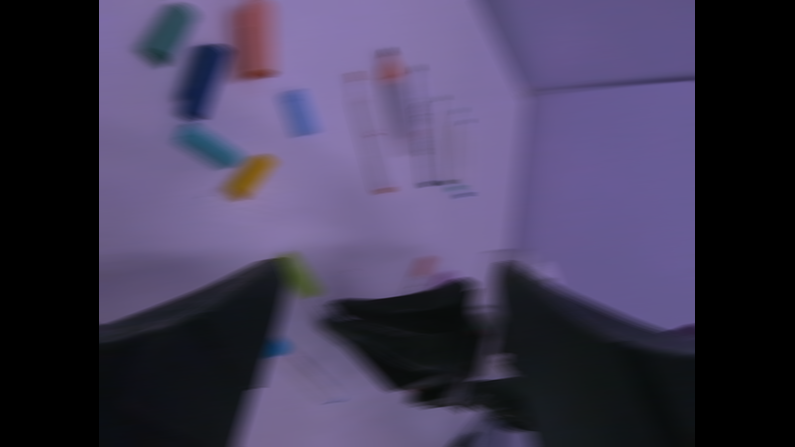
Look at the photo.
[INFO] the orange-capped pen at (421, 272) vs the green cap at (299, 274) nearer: the green cap
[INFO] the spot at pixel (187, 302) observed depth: 9.5 centimetres
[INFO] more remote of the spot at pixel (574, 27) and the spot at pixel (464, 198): the spot at pixel (574, 27)
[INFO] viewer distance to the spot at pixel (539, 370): 10.2 centimetres
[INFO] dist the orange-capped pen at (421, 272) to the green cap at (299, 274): 20.6 centimetres
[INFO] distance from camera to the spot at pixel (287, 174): 25.4 centimetres
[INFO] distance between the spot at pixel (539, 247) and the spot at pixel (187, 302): 84.9 centimetres
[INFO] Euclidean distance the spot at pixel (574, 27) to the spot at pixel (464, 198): 38.7 centimetres
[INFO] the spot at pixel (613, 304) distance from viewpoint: 76.1 centimetres
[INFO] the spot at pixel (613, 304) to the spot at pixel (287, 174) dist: 75.9 centimetres
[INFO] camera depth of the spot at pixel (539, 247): 85.3 centimetres
